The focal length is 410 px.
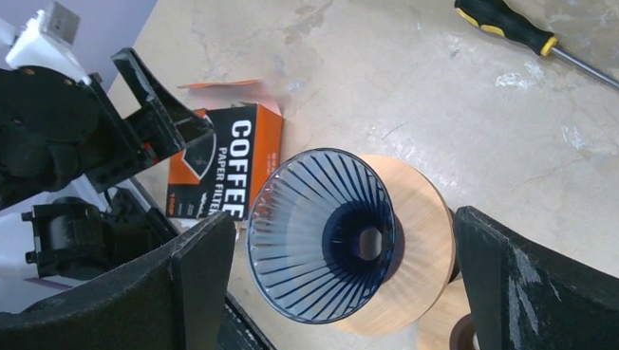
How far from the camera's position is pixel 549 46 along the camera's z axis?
345mm

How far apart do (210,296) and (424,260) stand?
16.3cm

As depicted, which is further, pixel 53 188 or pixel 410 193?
pixel 53 188

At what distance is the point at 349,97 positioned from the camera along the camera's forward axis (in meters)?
0.464

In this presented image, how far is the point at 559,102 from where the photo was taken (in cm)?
34.9

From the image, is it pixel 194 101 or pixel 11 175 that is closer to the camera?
pixel 11 175

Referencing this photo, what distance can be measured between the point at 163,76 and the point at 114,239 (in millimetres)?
255

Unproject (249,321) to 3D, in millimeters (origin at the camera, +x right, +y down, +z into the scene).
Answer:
(-71, 175, 490)

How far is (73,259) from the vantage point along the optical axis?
46.2cm

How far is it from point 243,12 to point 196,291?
0.530m

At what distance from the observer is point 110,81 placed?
2.363ft

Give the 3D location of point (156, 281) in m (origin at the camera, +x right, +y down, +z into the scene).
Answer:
(-0.034, 0.024, 0.093)

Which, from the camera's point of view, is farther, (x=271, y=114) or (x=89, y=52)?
(x=89, y=52)

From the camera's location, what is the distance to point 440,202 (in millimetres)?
249

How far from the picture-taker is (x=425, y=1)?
434mm

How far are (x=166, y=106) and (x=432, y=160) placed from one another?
0.864 feet

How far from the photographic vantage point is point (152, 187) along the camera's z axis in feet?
2.013
